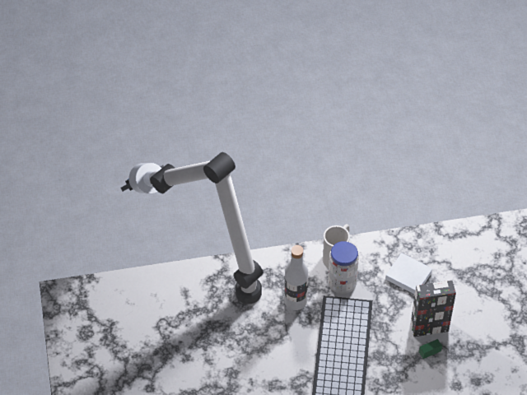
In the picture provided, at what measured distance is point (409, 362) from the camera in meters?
3.699

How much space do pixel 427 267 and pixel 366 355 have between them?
1.035 feet

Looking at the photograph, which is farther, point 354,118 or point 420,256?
point 354,118

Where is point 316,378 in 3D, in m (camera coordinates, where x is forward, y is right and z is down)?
(3.655, 0.133, 0.454)

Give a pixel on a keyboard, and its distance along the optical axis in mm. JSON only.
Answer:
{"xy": [342, 346], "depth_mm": 3710}

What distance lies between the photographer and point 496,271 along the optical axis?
386.5cm

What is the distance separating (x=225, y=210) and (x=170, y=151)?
5.129 feet

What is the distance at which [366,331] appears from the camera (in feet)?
12.253

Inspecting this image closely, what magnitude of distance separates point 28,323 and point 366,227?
1.164m

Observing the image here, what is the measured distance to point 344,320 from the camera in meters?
3.754

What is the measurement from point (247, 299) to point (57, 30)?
2.033 meters

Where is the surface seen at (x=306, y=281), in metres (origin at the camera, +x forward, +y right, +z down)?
(3.710, 0.110, 0.213)

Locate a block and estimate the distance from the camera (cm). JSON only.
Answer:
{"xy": [430, 349], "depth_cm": 368.8}

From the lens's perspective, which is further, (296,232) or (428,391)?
(296,232)

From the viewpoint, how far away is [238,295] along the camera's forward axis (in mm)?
3790

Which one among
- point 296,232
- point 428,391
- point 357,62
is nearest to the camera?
point 428,391

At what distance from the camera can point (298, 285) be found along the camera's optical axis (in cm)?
370.2

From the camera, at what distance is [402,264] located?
3853 mm

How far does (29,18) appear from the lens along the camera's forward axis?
18.013 ft
